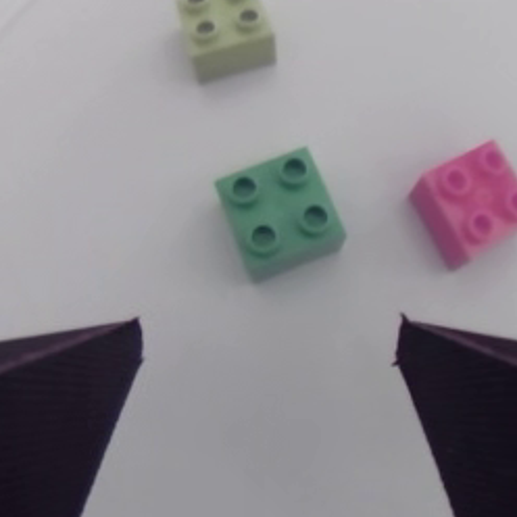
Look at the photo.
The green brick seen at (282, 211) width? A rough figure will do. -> 31mm
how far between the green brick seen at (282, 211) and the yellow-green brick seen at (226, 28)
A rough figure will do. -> 72mm
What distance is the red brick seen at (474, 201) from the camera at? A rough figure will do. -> 140mm
